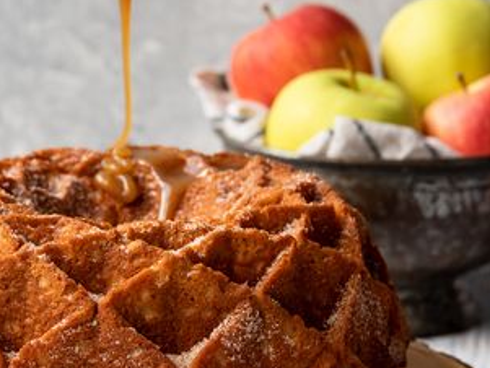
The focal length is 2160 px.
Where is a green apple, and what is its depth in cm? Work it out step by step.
Pixel: (331, 103)
Opposite edges: (267, 118), (404, 93)
Apparent size = √((404 - 267)² + (118 - 93)²) = 139 px
True size ≈ 7.7 cm
Depth = focal length × true size / apparent size = 2160 × 7.7 / 139 = 119.7 cm
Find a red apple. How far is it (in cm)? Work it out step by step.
Pixel: (295, 51)
Opposite edges: (230, 72), (358, 30)
Apparent size = √((358 - 230)² + (72 - 30)²) = 135 px
True size ≈ 8.0 cm
Depth = focal length × true size / apparent size = 2160 × 8.0 / 135 = 128.0 cm
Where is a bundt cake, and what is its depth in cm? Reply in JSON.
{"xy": [131, 300], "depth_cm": 86.2}
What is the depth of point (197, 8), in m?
1.521
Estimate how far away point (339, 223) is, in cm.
92.0
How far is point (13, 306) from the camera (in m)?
0.871
